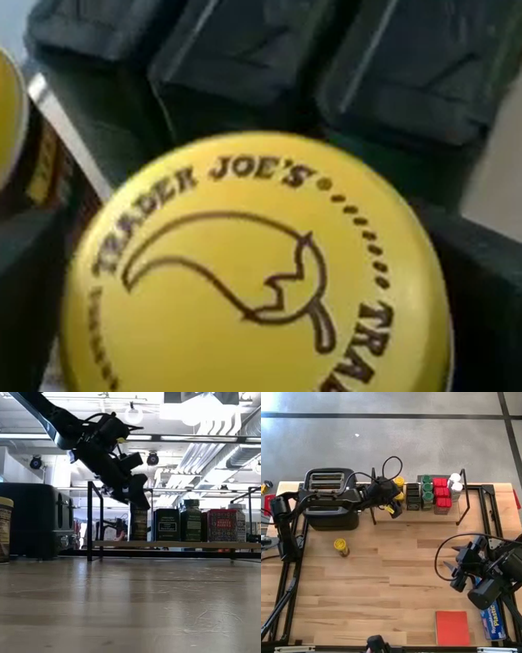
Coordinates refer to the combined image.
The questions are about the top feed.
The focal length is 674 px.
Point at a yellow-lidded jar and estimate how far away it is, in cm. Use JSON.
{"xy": [257, 308], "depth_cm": 7.6}
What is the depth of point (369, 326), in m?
0.073
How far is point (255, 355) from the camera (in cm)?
7.4
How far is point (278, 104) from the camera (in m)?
0.131
